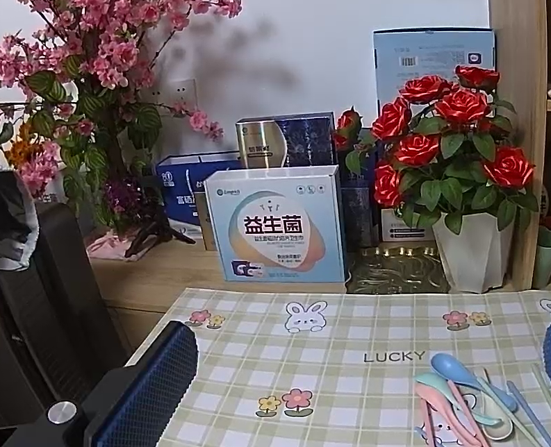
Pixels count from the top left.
Say the depth of the spot at pixel [155, 88]. Tell me briefly.
=> Roughly 114.8 centimetres.
Assess if the spot at pixel [265, 13] is at a larger distance from the camera than the spot at pixel [453, 196]. Return a boolean.
=> true
Of the two, the spot at pixel [253, 91] and the spot at pixel [411, 437], which one is farther back? Tell me briefly.
=> The spot at pixel [253, 91], it's more distant.
distance camera the spot at pixel [511, 318]
Tell me briefly.
=> The depth is 62.2 centimetres.
camera to the spot at pixel [478, 216] distance pls
Tell me briefly.
=> The spot at pixel [478, 216] sits about 65.1 centimetres away.
